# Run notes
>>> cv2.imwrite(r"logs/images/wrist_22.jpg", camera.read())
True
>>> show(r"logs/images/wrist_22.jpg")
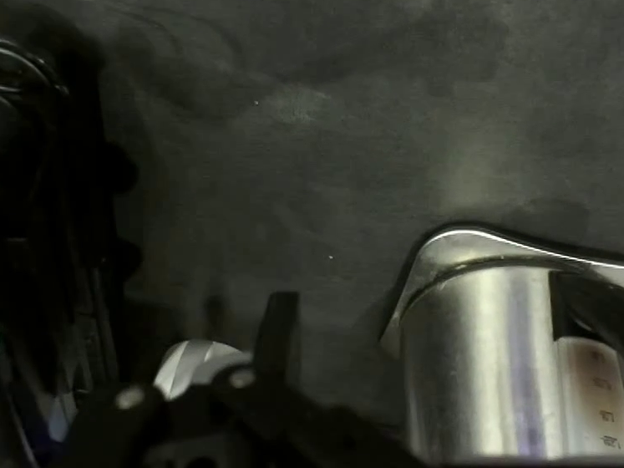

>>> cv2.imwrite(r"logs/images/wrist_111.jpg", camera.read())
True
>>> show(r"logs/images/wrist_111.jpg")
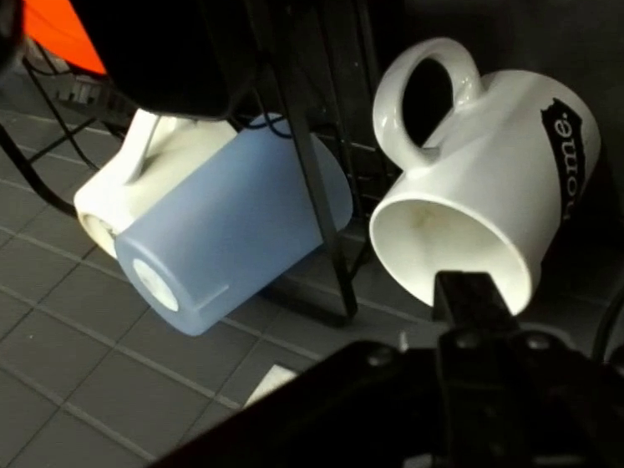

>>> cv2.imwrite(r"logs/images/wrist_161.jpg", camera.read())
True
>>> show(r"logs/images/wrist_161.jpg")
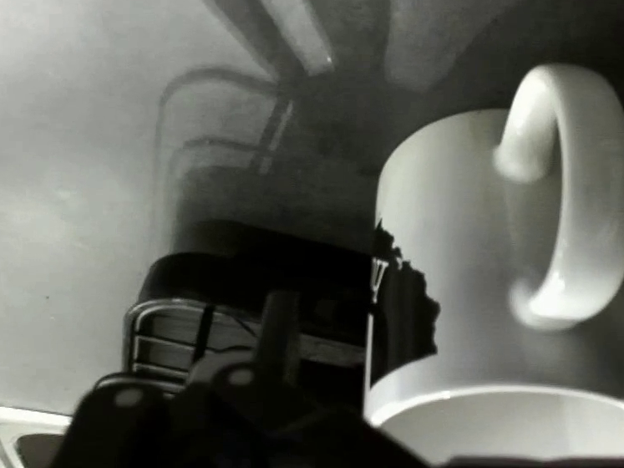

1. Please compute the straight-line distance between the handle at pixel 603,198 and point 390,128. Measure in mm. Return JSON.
{"result_mm": 102}
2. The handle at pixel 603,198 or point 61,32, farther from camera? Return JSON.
{"result": "point 61,32"}
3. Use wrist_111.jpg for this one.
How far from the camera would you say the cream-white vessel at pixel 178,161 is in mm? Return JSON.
{"result_mm": 389}
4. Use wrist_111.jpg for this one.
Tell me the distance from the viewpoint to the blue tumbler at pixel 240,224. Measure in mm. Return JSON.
{"result_mm": 346}
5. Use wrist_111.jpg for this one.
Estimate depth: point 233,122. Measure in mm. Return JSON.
{"result_mm": 413}
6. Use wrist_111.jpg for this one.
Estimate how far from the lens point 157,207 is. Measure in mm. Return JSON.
{"result_mm": 349}
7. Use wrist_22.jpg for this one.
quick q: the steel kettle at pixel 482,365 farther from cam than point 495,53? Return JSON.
{"result": true}
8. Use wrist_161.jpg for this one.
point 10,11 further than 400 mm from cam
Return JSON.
{"result": false}
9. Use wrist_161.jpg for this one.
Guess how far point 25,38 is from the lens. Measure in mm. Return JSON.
{"result_mm": 217}
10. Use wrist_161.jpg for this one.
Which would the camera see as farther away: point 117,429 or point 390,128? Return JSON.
{"result": "point 390,128"}
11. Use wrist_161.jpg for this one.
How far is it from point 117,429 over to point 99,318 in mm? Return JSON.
{"result_mm": 278}
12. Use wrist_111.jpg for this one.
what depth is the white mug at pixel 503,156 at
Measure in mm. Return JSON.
{"result_mm": 275}
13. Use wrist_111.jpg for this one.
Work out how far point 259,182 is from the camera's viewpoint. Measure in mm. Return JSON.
{"result_mm": 359}
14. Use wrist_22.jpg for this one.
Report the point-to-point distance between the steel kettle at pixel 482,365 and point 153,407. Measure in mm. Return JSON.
{"result_mm": 288}
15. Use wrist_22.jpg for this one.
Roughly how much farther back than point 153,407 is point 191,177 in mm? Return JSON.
{"result_mm": 279}
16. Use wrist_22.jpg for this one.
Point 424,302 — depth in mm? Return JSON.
{"result_mm": 419}
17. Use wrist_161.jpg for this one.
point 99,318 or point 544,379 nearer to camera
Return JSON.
{"result": "point 544,379"}
